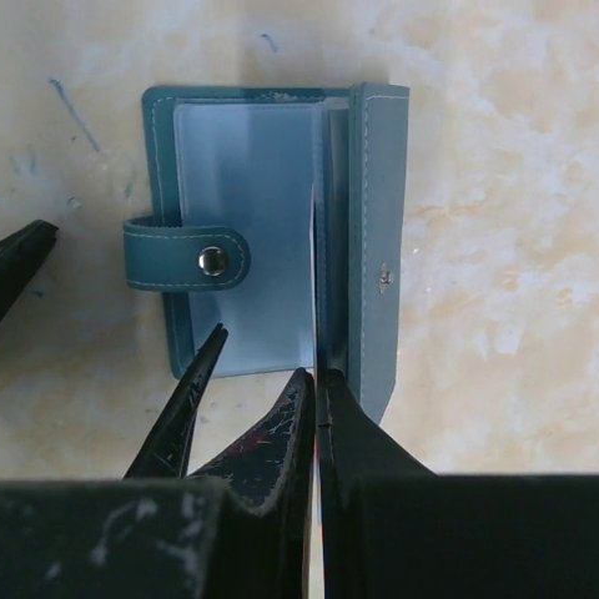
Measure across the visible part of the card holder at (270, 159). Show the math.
True size: about 10.3 cm
Edges: (256, 372), (270, 89)
Size in pixels = sqrt((270 - 256)^2 + (372 - 89)^2) = 283 px
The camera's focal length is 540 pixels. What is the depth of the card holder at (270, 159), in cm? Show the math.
Distance from the camera = focal length * true size / size in pixels = 540 * 10.3 / 283 = 19.7 cm
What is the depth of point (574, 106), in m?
0.205
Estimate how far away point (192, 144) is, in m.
0.177
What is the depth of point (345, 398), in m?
0.117
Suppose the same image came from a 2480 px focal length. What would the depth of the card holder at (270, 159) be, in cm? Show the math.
Distance from the camera = focal length * true size / size in pixels = 2480 * 10.3 / 283 = 90.3 cm
